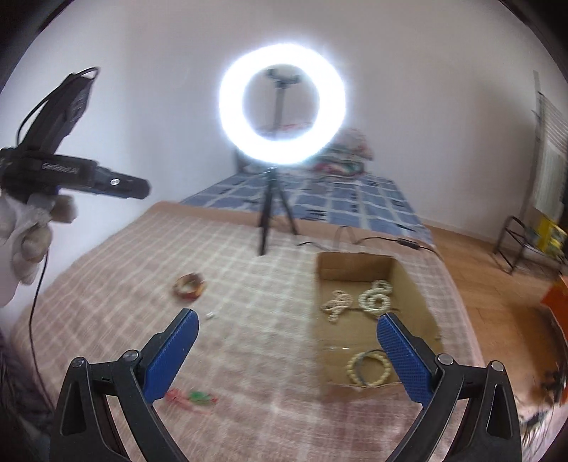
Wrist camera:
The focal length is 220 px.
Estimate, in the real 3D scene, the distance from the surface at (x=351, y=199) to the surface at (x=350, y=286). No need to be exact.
roughly 25 in
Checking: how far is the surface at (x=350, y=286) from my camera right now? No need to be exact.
roughly 16 in
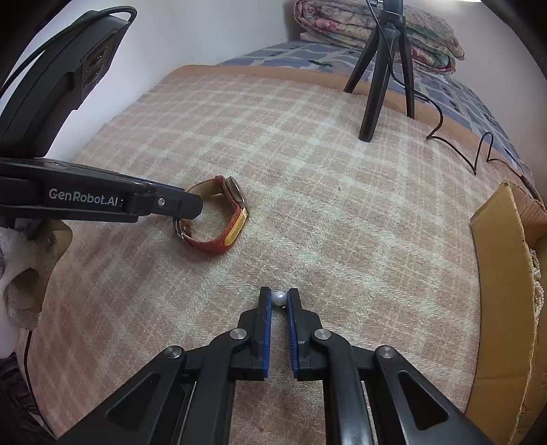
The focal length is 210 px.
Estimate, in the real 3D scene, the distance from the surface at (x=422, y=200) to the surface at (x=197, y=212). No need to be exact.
roughly 8 in
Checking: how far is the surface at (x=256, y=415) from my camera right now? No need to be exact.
roughly 4 in
